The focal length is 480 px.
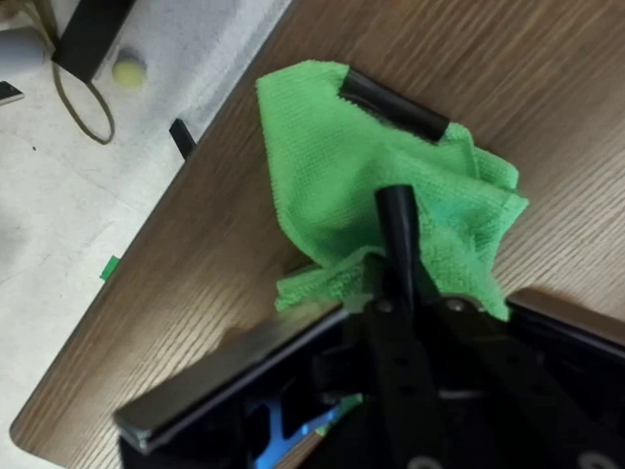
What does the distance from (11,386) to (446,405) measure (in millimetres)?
1411

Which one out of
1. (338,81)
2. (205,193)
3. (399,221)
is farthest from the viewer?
(205,193)

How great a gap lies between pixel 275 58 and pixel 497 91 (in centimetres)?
9.7

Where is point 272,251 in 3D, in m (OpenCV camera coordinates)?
(-0.020, 0.008, 0.242)

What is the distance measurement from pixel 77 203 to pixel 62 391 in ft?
2.611

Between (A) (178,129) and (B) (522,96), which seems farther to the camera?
(A) (178,129)

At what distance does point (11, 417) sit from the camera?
4.145 ft

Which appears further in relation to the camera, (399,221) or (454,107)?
(454,107)

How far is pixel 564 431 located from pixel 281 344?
58 mm

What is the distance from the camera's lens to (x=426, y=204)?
195 millimetres

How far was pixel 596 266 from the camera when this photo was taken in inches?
9.77

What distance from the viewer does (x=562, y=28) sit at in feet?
0.641

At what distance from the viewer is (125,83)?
2.793 feet

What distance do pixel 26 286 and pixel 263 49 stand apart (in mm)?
1090

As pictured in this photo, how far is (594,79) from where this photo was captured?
0.204 m

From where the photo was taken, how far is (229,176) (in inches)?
8.77

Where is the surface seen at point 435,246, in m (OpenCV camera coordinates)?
(0.048, 0.005, 0.185)

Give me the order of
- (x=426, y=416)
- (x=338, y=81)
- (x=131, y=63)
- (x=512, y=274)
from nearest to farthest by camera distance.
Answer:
(x=426, y=416)
(x=338, y=81)
(x=512, y=274)
(x=131, y=63)

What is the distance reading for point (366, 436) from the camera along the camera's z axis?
0.085 meters

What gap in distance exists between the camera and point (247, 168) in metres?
0.221

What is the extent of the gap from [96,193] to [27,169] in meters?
0.134

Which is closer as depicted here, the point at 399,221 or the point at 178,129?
the point at 399,221

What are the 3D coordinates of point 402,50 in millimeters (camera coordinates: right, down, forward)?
(37, -77, 199)
